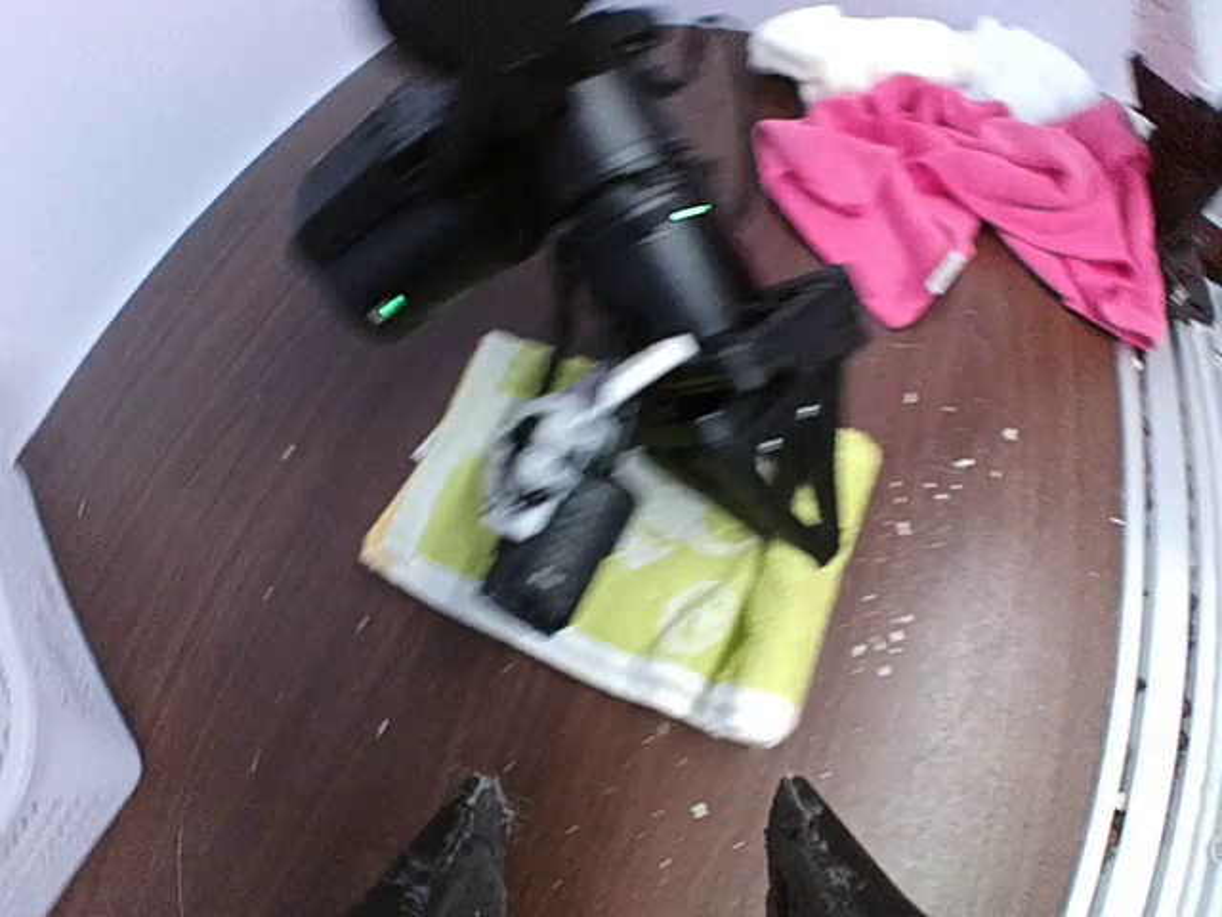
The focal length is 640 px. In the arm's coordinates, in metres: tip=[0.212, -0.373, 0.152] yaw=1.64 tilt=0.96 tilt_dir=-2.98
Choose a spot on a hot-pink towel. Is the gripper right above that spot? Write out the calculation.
Hot-pink towel: at (974, 182)
Going straight down, the gripper lands at: (680, 816)
Error right in the picture ≈ 0.192 m
Error up in the picture ≈ 0.316 m
Picture right, in the arm's axes = (cos(yaw), sin(yaw)) = (cos(1.64), sin(1.64)) = (-0.069, 0.998)
Picture up, in the arm's axes = (-sin(yaw), cos(yaw)) = (-0.998, -0.069)
Move = error right · picture right + error up · picture up = 0.192 · (-0.069, 0.998) + 0.316 · (-0.998, -0.069) = (-0.329, 0.170) m
New position = tip + move = (0.212, -0.373) + (-0.329, 0.170) = (-0.117, -0.203) m
Distance to move = √((-0.329)² + 0.170²) = 0.370 m
Lined up (within 0.02 m)? 0.370 ≥ 0.02, so no
